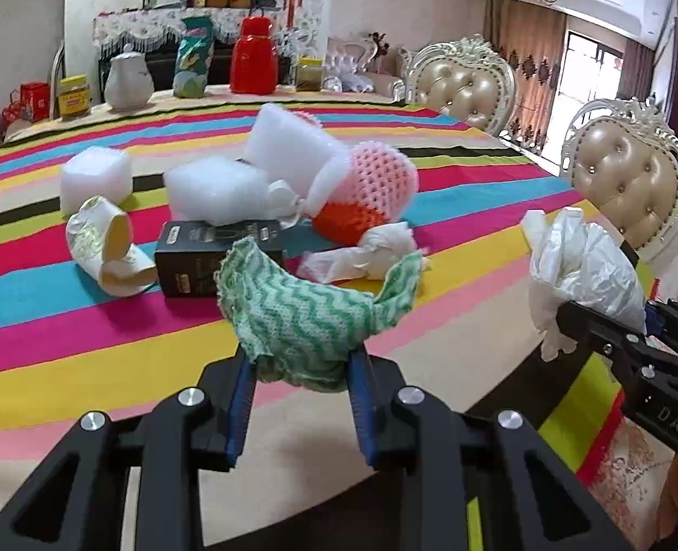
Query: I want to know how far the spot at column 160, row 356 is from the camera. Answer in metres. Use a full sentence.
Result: Relative to the camera, the spot at column 160, row 356 sits at a depth of 0.171 m.
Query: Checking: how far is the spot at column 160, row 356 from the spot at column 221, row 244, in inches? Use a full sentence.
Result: The direct distance between the spot at column 160, row 356 and the spot at column 221, row 244 works out to 3.1 in.
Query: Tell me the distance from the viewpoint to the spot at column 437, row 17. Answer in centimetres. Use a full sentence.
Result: The estimated depth of the spot at column 437, row 17 from the camera is 363.4 cm.
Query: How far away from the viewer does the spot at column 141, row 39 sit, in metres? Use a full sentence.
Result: In camera coordinates, the spot at column 141, row 39 has a depth of 1.593 m.
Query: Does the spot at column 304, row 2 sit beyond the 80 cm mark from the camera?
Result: Yes
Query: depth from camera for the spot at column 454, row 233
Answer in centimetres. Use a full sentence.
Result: The camera sees the spot at column 454, row 233 at a depth of 34.0 cm.
